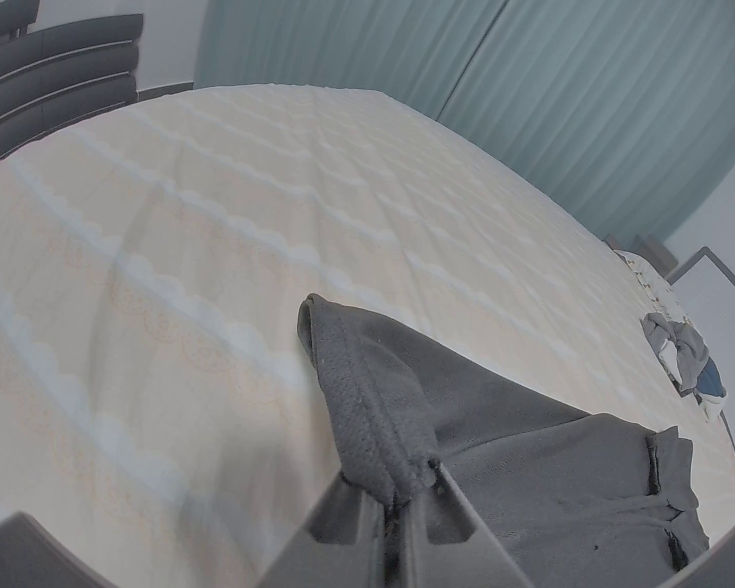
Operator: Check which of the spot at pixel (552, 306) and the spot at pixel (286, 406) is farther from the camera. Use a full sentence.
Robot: Depth comparison of the spot at pixel (552, 306) and the spot at pixel (286, 406): the farther is the spot at pixel (552, 306).
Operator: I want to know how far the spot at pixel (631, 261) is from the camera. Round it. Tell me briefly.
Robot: The spot at pixel (631, 261) sits 102 centimeters from the camera.
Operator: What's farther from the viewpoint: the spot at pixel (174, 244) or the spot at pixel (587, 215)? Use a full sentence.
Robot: Seen from the camera, of the spot at pixel (174, 244) and the spot at pixel (587, 215) the further one is the spot at pixel (587, 215).
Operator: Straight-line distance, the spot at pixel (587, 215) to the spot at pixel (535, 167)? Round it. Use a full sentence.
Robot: The distance from the spot at pixel (587, 215) to the spot at pixel (535, 167) is 47 centimeters.
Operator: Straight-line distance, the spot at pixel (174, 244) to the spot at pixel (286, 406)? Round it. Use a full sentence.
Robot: The segment joining the spot at pixel (174, 244) and the spot at pixel (286, 406) has a length of 13 centimeters.
